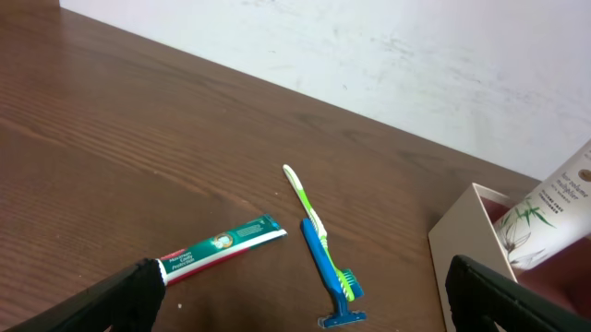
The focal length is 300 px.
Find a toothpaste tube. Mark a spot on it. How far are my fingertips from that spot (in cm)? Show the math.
Where the fingertips would meet: at (295, 273), depth ≈ 9.5 cm
Toothpaste tube: at (191, 259), depth ≈ 23.6 cm
Ahead = object depth - fingertip depth = 23.6 - 9.5 = 14.1 cm
Right of the fingertips ≈ -8.3 cm
Down from the fingertips ≈ 3.9 cm
Distance = √(ahead² + right² + down²) = √(14.1² + (-8.3)² + 3.9²) = 16.8 cm
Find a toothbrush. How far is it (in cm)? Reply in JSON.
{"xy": [349, 285], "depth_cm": 27.2}
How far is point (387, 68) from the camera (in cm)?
55.1
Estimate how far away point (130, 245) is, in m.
0.251
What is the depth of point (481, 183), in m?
0.540
